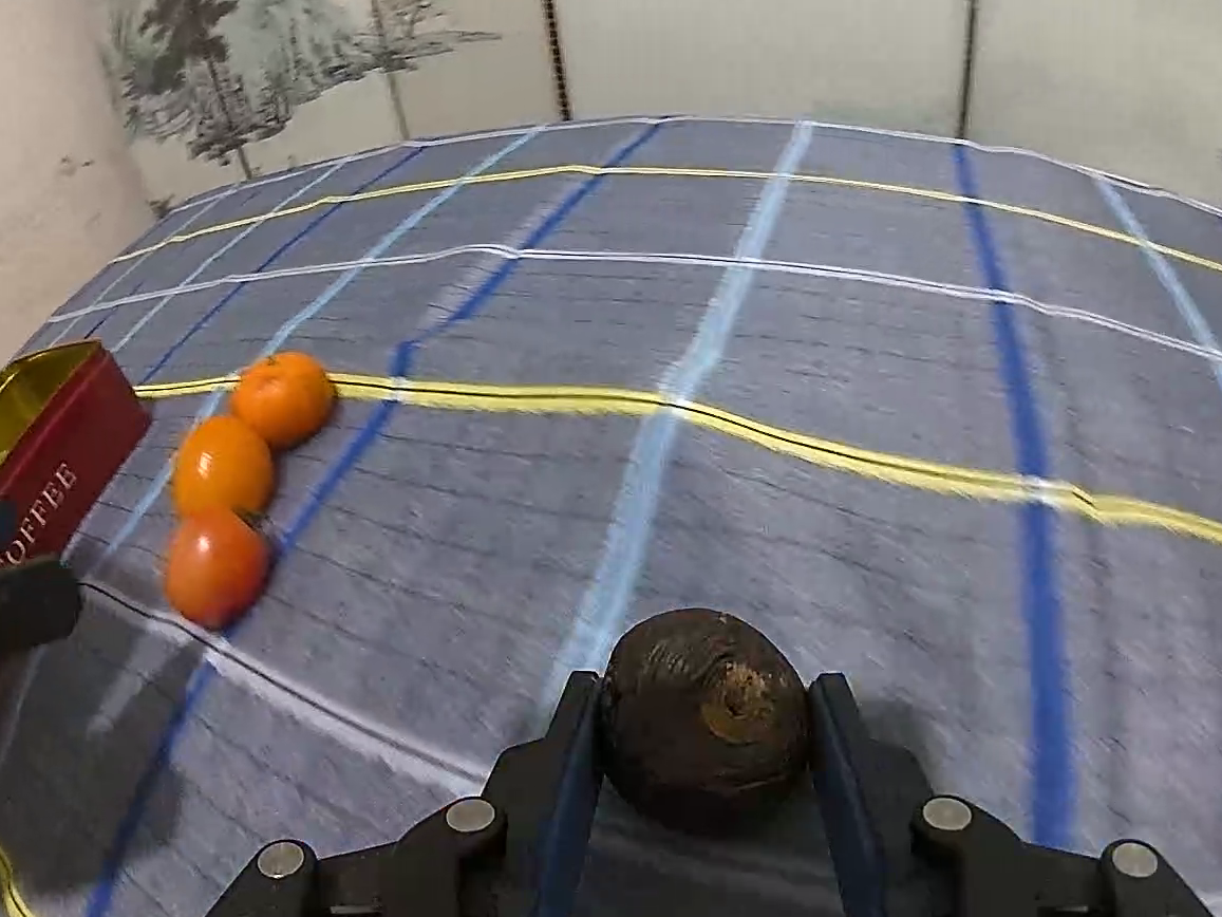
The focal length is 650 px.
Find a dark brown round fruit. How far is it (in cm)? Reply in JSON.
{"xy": [707, 715], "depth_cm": 9.8}
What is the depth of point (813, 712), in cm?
10.5
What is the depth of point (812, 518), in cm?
15.9
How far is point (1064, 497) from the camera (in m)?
0.157
